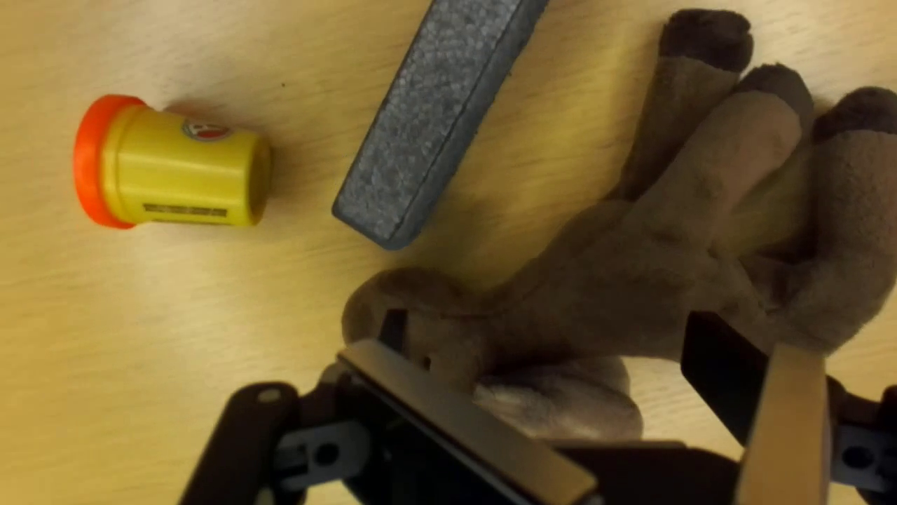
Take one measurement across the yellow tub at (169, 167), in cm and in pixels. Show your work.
Real size ≈ 4.0 cm
Opposite edges: (172, 113), (172, 221)
Size in the image = 221 − 113 = 108 px
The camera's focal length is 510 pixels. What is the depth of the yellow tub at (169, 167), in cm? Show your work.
Depth = focal length × real size ÷ size in the image = 510 × 4.0 ÷ 108 = 18.9 cm
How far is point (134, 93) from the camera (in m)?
0.22
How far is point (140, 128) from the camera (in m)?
0.18
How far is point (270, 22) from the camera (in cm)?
20.8
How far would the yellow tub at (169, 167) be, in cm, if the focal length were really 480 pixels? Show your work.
Depth = focal length × real size ÷ size in the image = 480 × 4.0 ÷ 108 = 17.8 cm
